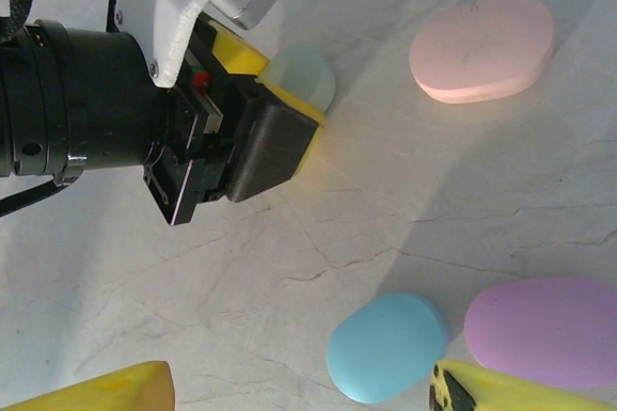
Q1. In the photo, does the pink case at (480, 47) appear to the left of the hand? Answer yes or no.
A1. no

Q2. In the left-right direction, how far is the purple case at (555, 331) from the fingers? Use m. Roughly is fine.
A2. 0.10 metres right

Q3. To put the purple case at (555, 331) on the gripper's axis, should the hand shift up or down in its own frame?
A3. down

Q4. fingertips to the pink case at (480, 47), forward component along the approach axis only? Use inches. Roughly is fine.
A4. 5 inches

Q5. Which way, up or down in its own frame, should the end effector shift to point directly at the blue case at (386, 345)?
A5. down

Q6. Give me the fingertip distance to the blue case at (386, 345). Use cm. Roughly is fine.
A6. 11 centimetres

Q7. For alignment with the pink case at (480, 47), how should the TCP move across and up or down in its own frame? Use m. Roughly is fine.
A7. 0.08 metres right, 0.06 metres up

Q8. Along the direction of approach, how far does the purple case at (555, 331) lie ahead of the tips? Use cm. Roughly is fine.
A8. 6 centimetres

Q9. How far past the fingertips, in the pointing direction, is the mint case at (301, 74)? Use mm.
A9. 175 millimetres

